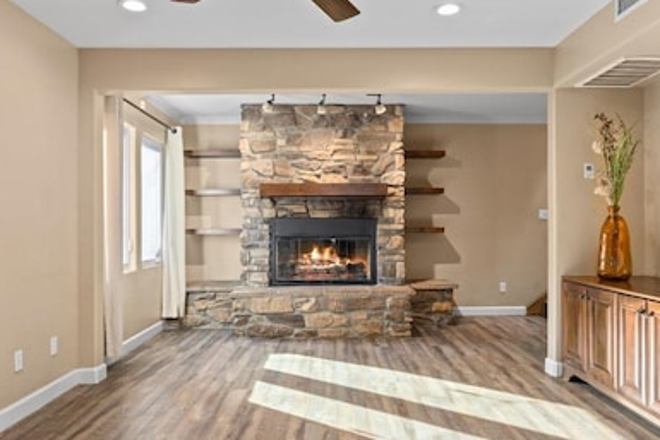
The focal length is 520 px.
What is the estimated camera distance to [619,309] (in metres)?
3.09

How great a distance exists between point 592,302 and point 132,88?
3.62 metres

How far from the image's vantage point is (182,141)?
6097 mm

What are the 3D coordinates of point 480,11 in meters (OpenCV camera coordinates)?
(0.94, -1.30, 3.23)

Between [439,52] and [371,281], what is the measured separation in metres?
2.76

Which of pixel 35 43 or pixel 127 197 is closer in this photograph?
pixel 35 43

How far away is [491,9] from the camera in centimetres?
321

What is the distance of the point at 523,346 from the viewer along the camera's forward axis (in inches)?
190

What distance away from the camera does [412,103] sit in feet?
19.0

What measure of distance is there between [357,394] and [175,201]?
329cm

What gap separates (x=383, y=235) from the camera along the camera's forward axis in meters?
5.79

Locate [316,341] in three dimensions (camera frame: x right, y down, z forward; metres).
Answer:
(-0.14, 1.22, 5.14)

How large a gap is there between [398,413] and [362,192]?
2880mm

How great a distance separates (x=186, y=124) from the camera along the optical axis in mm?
6294

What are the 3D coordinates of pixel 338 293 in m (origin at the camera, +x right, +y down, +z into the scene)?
(0.09, 0.76, 5.30)

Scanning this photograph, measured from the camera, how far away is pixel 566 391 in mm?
3518

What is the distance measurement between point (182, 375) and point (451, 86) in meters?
3.01

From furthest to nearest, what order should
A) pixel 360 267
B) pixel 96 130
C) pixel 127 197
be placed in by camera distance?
pixel 360 267 → pixel 127 197 → pixel 96 130

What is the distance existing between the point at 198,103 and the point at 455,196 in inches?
128

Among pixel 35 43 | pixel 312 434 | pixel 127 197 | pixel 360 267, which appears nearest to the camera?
pixel 312 434

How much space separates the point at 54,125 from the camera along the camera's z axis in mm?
3561

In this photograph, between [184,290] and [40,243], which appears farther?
[184,290]

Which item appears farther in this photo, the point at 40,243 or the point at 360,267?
the point at 360,267
